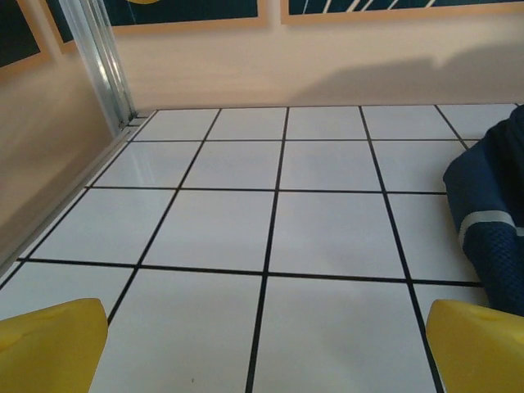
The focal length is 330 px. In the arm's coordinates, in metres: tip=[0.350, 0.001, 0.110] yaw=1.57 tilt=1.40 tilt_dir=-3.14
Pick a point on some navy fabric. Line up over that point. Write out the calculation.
Navy fabric: pixel (491, 226)
Where the gripper would land: below the picture
Error right in the picture ≈ 0.138 m
Error up in the picture ≈ 0.095 m
Picture right, in the arm's axes = (cos(yaw), sin(yaw)) = (cos(1.57), sin(1.57)) = (0.001, 1.000)
Picture up, in the arm's axes = (-sin(yaw), cos(yaw)) = (-1.000, 0.001)
Move = error right × picture right + error up × picture up = 0.138 × (0.001, 1.000) + 0.095 × (-1.000, 0.001) = (-0.095, 0.138) m
Goal = tip + move = (0.350, 0.001) + (-0.095, 0.138) = (0.255, 0.139) m
Length of the move = √((-0.095)² + 0.138²) = 0.168 m
Lined up before the move (within 0.02 m)? 0.168 ≥ 0.02, so no
